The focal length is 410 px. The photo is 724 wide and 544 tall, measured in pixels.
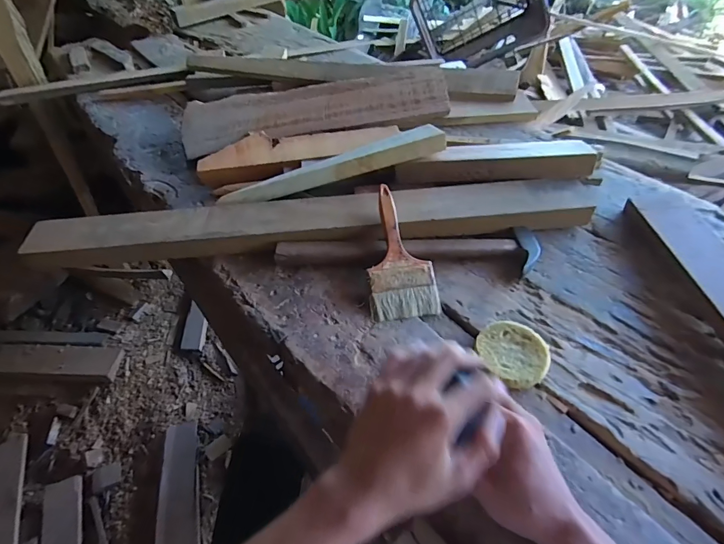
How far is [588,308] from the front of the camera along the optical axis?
21.04 inches

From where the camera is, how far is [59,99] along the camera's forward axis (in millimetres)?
1011

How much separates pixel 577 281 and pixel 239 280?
0.46 m

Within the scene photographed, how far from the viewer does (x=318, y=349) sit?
491 mm

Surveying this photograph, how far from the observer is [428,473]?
0.31 meters

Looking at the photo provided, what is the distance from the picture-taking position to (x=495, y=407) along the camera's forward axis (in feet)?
1.15

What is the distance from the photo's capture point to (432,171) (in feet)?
2.13

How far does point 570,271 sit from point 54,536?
1.26m

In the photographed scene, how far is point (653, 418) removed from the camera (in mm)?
443

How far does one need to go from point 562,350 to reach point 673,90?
5.226 feet

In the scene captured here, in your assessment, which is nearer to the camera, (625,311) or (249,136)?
(625,311)

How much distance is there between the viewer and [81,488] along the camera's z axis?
1.01 m

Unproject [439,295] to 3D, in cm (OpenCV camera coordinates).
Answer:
(9.9, 2.9, 54.5)

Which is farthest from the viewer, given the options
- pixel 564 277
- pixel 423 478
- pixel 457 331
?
pixel 564 277

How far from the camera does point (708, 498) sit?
399mm

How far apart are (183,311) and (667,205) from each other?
4.226 ft

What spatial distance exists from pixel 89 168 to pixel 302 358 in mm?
1121

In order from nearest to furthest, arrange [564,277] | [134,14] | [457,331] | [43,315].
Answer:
[457,331], [564,277], [43,315], [134,14]

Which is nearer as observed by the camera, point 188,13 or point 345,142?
point 345,142

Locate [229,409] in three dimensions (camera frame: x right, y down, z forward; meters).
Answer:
(-0.388, 0.394, 1.167)

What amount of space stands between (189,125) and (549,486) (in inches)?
31.18

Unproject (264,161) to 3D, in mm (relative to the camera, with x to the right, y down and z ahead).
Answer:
(-172, -192, 683)

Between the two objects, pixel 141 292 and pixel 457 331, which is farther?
pixel 141 292
